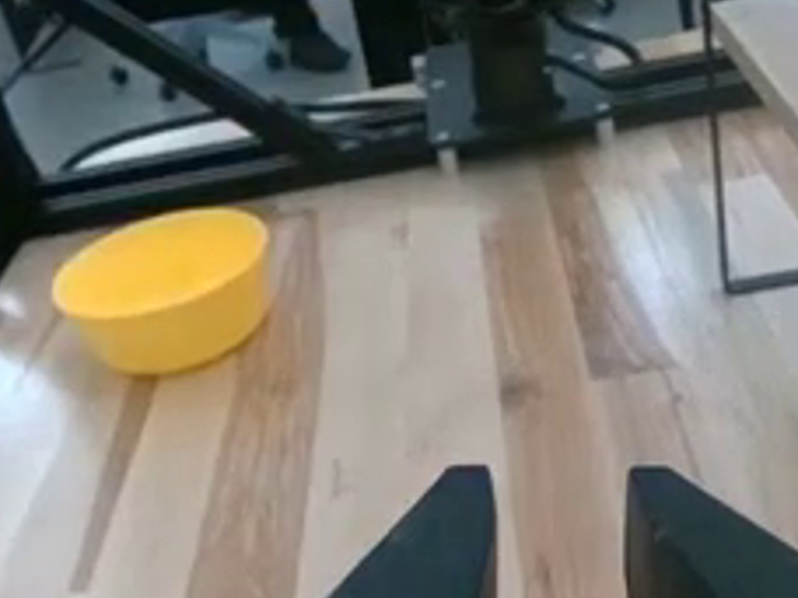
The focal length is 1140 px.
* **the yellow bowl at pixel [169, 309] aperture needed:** 4.6 inches
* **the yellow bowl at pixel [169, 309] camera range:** 22.7 inches
